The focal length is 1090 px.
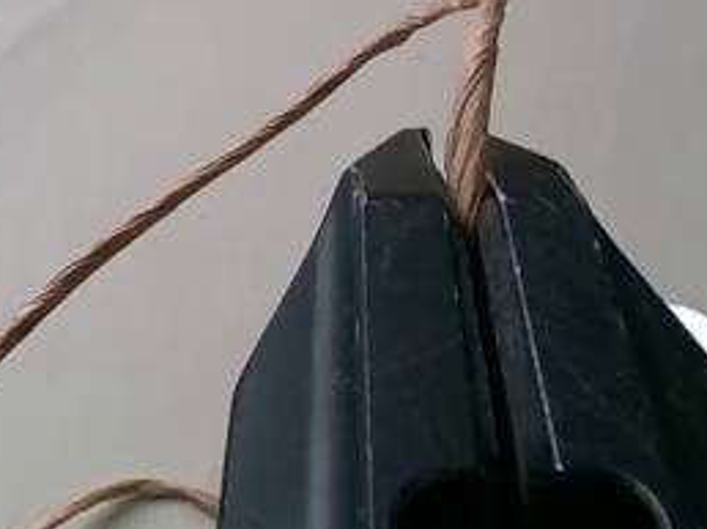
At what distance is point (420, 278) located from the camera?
7.1cm

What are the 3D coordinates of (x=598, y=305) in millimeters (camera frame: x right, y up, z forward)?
(16, -3, 70)

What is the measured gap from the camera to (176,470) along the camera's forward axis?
0.884 ft

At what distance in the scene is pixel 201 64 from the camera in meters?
0.368

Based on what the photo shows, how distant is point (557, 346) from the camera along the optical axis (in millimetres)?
67

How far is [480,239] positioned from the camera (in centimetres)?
7.7

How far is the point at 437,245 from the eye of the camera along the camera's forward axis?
0.073 metres

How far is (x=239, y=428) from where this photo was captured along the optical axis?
68 mm

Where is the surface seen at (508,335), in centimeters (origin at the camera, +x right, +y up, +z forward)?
(1.0, -0.4, 6.8)

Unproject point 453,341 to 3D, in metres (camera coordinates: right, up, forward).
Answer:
(0.006, -0.005, 0.067)

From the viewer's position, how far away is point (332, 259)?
0.074 m

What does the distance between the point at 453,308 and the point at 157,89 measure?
0.300m

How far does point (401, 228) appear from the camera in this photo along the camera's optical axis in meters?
0.074
